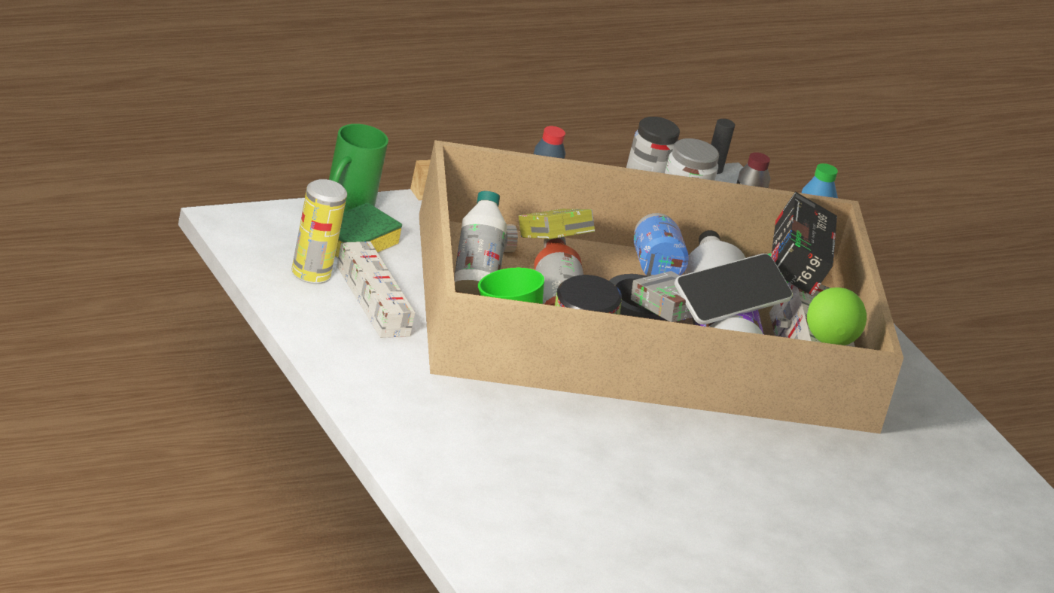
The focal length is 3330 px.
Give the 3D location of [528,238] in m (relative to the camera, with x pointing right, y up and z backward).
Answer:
(0.003, 0.081, -4.601)

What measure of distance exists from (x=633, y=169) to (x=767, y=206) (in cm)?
19.7

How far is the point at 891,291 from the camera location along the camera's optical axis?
6082 mm

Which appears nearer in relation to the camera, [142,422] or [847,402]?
[847,402]

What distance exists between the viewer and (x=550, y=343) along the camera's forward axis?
13.944 feet

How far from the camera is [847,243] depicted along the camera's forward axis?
4619 mm

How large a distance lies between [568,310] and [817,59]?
2714mm

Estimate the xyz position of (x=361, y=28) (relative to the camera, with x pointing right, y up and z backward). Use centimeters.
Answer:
(-32.5, 52.7, -654.8)

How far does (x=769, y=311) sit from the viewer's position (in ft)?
14.97

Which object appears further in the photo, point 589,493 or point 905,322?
point 905,322

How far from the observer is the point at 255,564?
4994mm

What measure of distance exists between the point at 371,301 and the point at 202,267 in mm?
1390

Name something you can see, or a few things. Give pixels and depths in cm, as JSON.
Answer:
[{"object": "box", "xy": [556, 223], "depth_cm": 443.9}]

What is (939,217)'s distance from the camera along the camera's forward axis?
636.1 cm

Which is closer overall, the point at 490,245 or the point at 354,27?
the point at 490,245

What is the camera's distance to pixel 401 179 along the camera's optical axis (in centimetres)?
607.2

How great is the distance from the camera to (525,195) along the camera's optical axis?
4583 mm

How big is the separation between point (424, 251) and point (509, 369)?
29.3 centimetres
